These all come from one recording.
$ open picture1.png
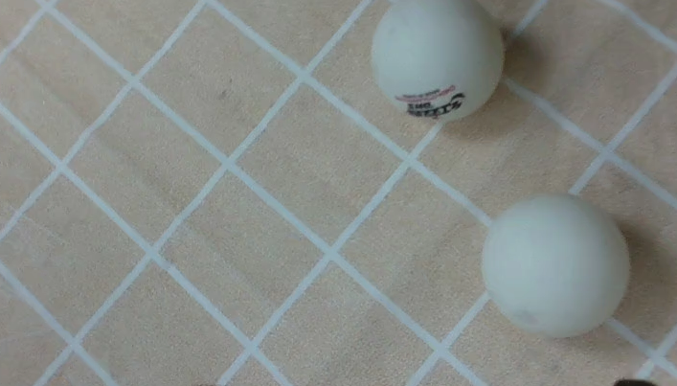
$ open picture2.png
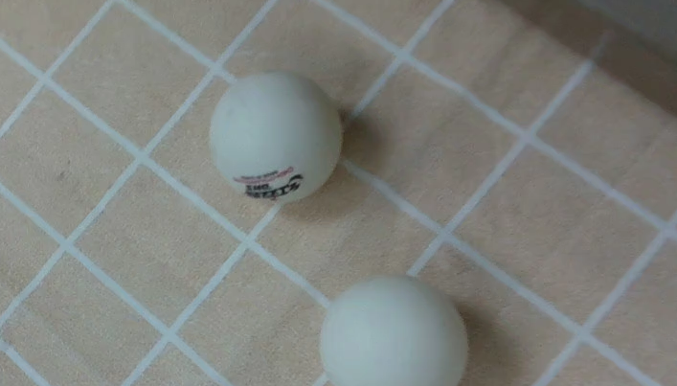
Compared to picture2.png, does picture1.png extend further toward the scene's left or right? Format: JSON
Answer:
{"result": "left"}
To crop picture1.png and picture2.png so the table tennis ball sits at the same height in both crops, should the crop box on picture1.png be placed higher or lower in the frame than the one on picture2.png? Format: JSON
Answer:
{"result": "higher"}
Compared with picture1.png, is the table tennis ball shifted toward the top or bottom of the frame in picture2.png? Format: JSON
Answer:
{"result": "bottom"}
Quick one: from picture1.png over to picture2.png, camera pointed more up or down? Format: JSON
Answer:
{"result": "up"}
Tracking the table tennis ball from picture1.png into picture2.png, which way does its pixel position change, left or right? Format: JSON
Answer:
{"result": "left"}
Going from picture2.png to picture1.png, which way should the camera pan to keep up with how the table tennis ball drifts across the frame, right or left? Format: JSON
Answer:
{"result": "right"}
